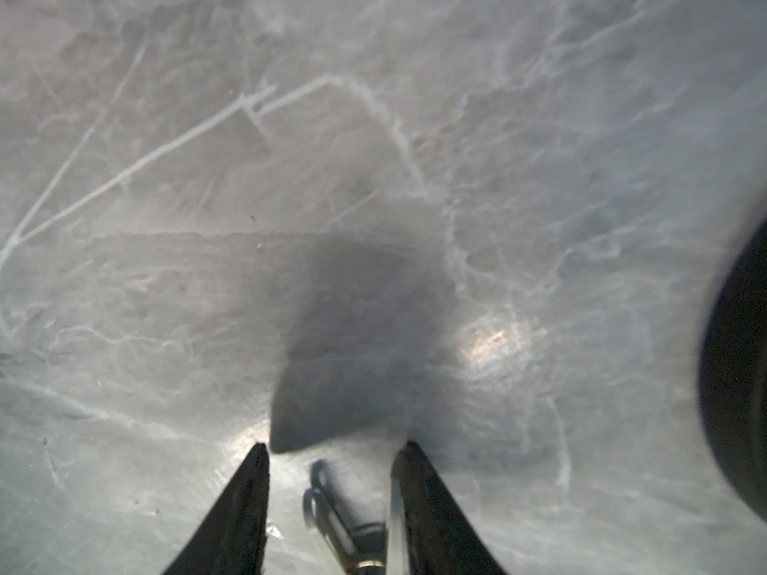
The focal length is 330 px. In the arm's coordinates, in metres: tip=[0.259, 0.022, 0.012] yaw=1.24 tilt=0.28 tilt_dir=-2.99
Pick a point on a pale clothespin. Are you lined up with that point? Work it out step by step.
Pale clothespin: at (332, 516)
Where the gripper would land: (338, 450)
Offset right in the picture ≈ -0.002 m
Offset up in the picture ≈ -0.023 m
Picture right, in the arm's axes = (cos(yaw), sin(yaw)) = (cos(1.24), sin(1.24)) = (0.325, 0.946)
Picture up, in the arm's axes = (-sin(yaw), cos(yaw)) = (-0.946, 0.325)
Move = offset right * picture right + offset up * picture up = -0.002 * (0.325, 0.946) + (-0.023) * (-0.946, 0.325) = (0.021, -0.009) m
Target = tip + move = (0.259, 0.022) + (0.021, -0.009) = (0.280, 0.013) m
Distance to move = sqrt(0.021^2 + (-0.009)^2) = 0.023 m
Lined up (within 0.02 m)? 0.023 >= 0.02, so no
